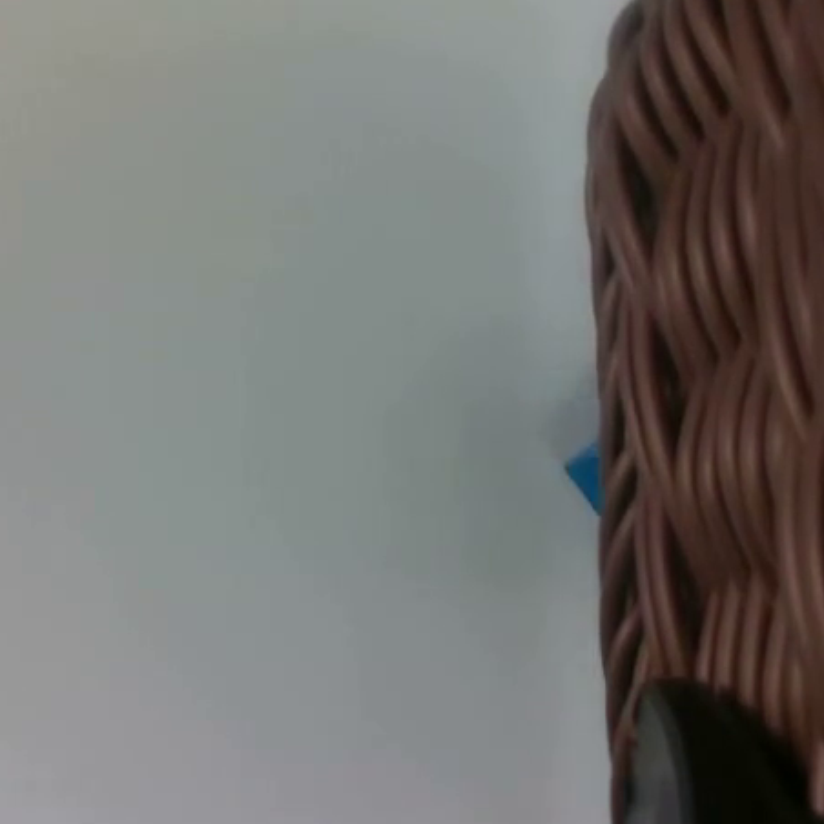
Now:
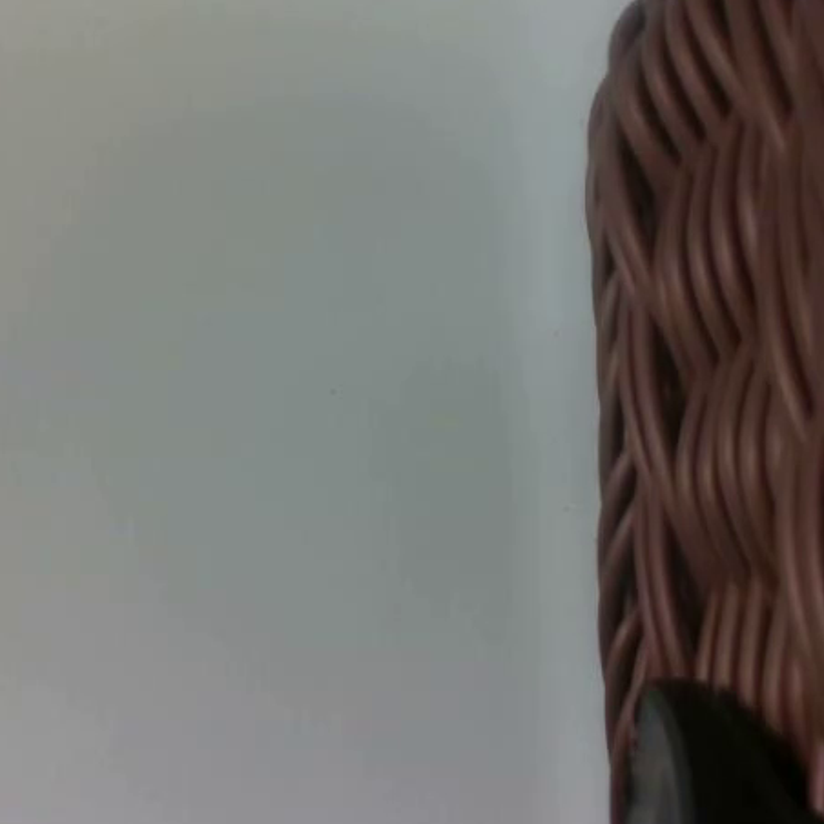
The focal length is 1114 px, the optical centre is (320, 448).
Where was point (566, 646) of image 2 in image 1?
[578, 687]
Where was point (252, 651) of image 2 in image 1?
[256, 676]
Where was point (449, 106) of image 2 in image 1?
[493, 118]
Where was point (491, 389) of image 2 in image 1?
[518, 416]
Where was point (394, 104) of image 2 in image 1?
[436, 113]
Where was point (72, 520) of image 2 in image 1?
[79, 530]
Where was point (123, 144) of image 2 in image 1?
[154, 139]
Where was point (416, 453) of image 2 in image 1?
[437, 478]
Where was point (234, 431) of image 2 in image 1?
[251, 445]
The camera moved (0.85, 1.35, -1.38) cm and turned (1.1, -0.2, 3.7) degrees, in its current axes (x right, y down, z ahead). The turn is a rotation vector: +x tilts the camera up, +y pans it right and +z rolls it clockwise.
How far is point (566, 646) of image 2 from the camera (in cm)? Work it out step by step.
Match in image 1: (578, 687)
Lens distortion: small
Corrected for the turn = (578, 687) rotated by (-1.1, 0.2, -3.7) degrees = (599, 692)
Parallax in y = 692 - 646 = 46 px
Pixels from centre = 692 - 448 = 244 px
Depth = (focal length · move down - pixels from centre · move ahead) / parallax = (1114 · 1.35 - 244 · (-1.38)) / 46 = (1503.9 - (-336.72)) / 46 = 1840.62 / 46 = 40.0 cm
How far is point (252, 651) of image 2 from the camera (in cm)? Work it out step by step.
Match in image 1: (256, 676)
Lens distortion: small
Corrected for the turn = (256, 676) rotated by (-1.1, 0.2, -3.7) degrees = (275, 702)
Parallax in y = 702 - 651 = 51 px
Pixels from centre = 702 - 448 = 254 px
Depth = (focal length · move down - pixels from centre · move ahead) / parallax = (1114 · 1.35 - 254 · (-1.38)) / 51 = (1503.9 - (-350.52)) / 51 = 1854.42 / 51 = 36.4 cm
